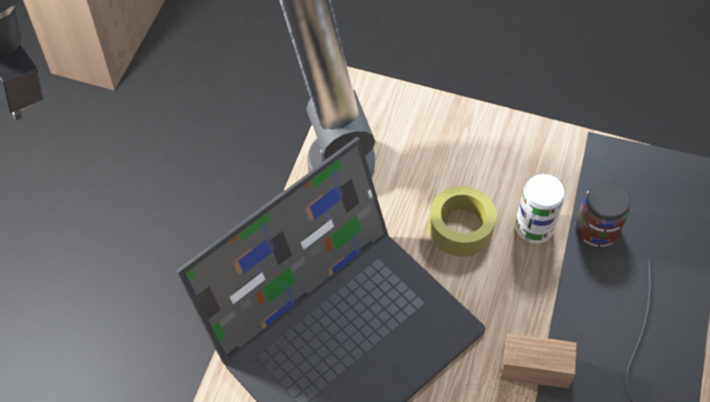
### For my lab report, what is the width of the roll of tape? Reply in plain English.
The roll of tape: about 0.4 ft.

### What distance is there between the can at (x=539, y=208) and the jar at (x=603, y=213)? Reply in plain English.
~0.3 ft

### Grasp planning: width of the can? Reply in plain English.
Maybe 0.2 ft.

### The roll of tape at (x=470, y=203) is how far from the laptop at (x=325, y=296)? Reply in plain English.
Roughly 1.0 ft.

